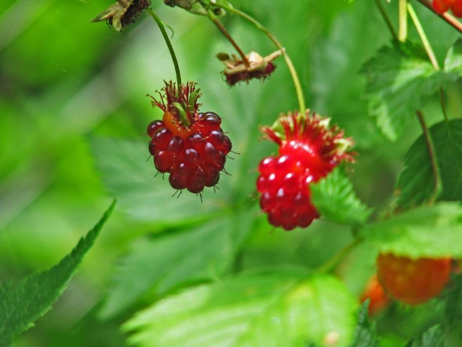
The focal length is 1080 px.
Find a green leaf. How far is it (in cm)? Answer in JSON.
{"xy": [250, 313], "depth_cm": 21.3}
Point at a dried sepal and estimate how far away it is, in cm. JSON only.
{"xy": [247, 67], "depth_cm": 19.6}
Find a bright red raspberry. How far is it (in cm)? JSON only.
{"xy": [299, 168], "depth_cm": 20.9}
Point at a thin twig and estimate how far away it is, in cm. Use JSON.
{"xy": [279, 47], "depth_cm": 19.9}
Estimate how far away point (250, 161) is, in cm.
26.6
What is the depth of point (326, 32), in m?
0.274
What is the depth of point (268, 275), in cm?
22.8
